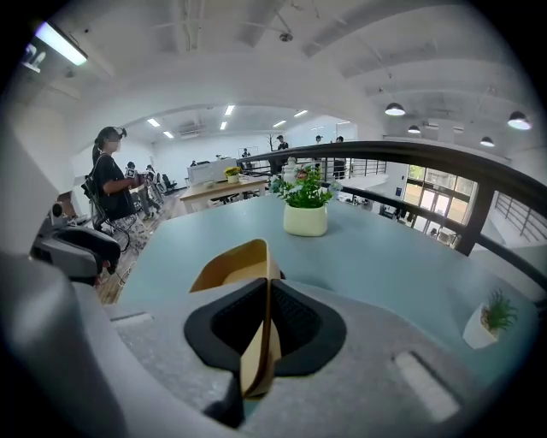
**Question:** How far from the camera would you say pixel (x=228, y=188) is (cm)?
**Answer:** Estimated at 109.7 cm.

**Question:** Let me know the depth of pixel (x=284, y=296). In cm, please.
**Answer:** I'd say 8.3 cm.

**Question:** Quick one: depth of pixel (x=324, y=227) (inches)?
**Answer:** It's 12.9 in away.

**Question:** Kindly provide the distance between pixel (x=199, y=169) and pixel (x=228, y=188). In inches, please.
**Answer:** ~34.0 in

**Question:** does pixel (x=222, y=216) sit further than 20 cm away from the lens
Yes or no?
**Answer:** yes

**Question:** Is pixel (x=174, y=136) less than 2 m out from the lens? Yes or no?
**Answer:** no

